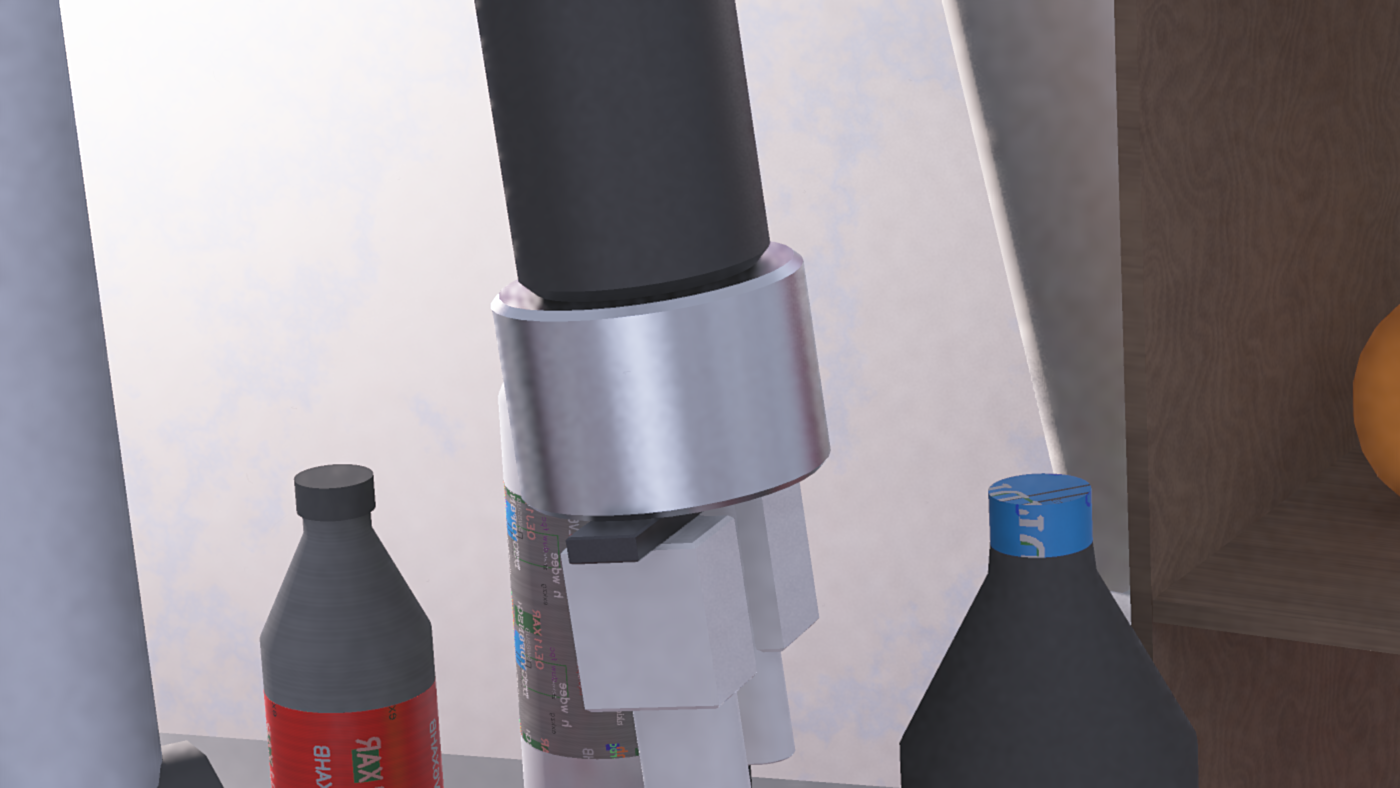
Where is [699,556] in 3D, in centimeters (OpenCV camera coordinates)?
(0.0, 3.4, 100.1)

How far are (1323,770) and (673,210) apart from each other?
0.661m

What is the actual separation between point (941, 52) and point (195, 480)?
0.466 metres

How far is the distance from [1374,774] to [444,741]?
86.3 cm

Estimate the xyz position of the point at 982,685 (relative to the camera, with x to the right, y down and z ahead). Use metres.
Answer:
(0.082, 0.084, 1.373)

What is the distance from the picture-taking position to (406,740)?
178.6 cm

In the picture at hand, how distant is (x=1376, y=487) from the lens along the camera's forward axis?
1.548 meters

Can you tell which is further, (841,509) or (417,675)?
(841,509)

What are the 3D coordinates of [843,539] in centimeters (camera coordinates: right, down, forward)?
(7.0, 7.1, 231.4)

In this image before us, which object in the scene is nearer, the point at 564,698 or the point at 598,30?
the point at 598,30

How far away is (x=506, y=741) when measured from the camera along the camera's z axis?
7.898ft

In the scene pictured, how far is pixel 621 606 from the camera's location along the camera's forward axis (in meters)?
1.009

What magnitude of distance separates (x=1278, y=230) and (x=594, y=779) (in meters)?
0.532

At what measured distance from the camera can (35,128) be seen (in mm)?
1423

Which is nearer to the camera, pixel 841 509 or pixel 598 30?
pixel 598 30

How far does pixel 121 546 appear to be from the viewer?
57.31 inches

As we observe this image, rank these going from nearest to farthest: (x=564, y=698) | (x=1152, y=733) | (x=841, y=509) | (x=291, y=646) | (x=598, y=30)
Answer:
(x=598, y=30) → (x=1152, y=733) → (x=291, y=646) → (x=564, y=698) → (x=841, y=509)

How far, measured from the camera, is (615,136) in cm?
98.7

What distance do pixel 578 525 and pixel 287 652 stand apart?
0.180 meters

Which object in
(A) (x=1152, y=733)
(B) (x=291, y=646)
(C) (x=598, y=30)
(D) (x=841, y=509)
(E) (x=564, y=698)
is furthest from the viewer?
(D) (x=841, y=509)

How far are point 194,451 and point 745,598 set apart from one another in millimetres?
1420

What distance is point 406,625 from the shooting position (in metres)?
1.782

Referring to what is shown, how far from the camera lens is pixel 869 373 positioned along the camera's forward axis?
2284 mm
